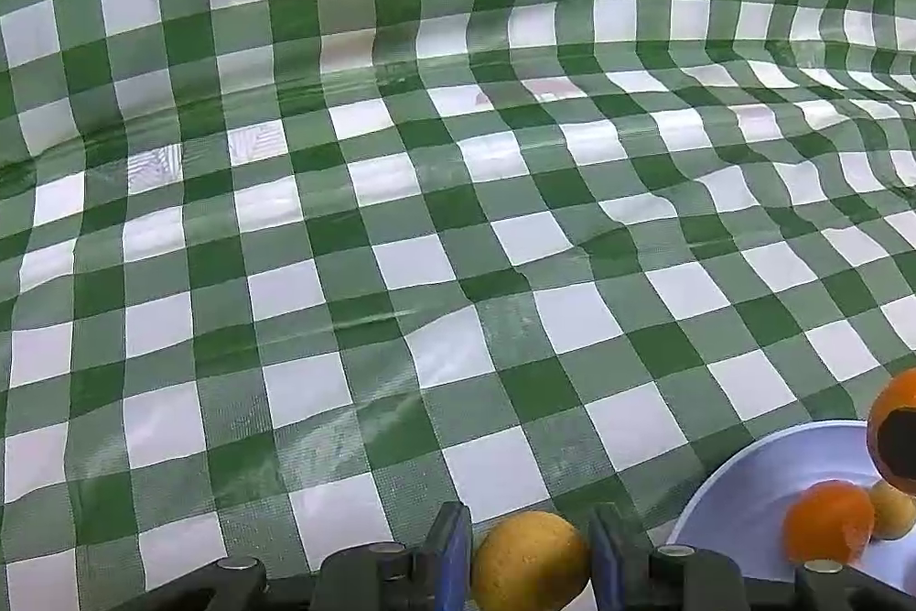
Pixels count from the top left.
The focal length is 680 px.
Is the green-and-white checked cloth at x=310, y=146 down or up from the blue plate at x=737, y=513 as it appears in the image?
up
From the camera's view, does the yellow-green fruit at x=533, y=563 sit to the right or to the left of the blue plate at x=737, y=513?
left
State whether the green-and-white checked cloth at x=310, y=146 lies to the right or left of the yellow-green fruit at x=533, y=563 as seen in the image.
left
